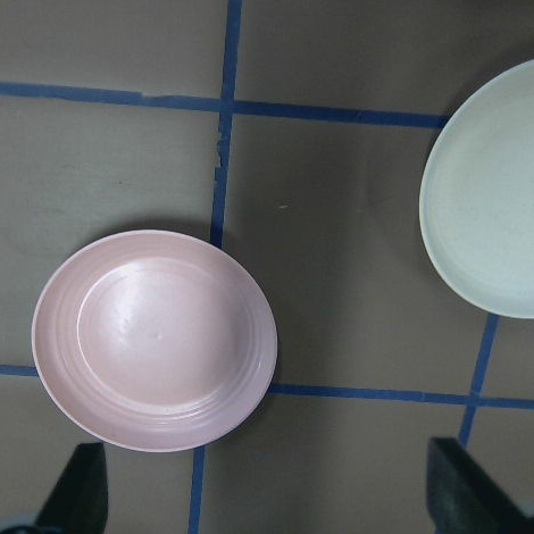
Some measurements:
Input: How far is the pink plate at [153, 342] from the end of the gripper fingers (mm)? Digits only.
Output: 307
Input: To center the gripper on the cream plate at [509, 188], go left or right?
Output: right
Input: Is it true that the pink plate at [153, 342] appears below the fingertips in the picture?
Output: no
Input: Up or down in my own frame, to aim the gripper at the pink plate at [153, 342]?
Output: down
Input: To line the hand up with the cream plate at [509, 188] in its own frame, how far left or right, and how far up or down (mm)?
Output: right 211 / up 87
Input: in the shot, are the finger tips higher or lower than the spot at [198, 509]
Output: higher
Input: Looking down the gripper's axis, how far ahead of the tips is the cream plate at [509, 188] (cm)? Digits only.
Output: 26.6
